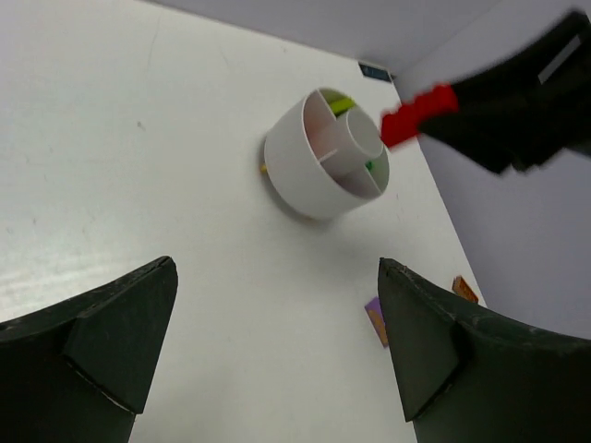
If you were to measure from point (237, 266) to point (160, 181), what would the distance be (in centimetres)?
11.9

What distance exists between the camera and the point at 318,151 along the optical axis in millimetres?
421

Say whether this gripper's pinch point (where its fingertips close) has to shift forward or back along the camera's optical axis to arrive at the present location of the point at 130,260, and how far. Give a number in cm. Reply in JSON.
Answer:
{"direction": "forward", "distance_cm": 17.4}

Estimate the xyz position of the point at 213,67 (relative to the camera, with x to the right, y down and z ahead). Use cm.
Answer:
(-9.6, -20.3, 46.5)

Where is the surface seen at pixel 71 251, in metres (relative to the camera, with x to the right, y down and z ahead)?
(-0.179, 0.022, 0.297)

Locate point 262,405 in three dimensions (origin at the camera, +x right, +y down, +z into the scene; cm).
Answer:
(-2.6, 17.9, 35.7)

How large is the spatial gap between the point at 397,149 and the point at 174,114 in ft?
1.47

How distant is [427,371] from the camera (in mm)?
95

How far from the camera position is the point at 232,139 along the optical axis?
44.5 centimetres

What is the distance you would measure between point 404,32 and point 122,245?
25.41 inches

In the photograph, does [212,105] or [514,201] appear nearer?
[212,105]

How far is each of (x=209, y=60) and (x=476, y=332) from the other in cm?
47.6

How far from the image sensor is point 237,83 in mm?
484

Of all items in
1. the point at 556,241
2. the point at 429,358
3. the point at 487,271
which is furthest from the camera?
the point at 487,271

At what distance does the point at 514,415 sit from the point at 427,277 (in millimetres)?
592

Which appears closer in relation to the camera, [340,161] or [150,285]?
[150,285]

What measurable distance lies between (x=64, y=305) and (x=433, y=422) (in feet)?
0.33

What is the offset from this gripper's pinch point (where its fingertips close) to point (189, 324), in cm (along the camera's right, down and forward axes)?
(-8.7, 7.6, 18.9)

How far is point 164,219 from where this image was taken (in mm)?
357

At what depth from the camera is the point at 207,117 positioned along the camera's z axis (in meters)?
0.43

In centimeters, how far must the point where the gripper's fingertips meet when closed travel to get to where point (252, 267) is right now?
25.8

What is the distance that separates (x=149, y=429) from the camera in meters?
0.29

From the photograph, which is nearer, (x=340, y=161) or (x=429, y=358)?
(x=429, y=358)

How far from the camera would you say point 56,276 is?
11.19 inches

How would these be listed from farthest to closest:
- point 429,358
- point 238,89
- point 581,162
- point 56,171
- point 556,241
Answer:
point 556,241 → point 581,162 → point 238,89 → point 56,171 → point 429,358

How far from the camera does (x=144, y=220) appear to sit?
34.4 cm

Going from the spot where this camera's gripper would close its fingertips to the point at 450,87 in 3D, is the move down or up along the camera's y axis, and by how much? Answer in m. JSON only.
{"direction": "up", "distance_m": 0.132}
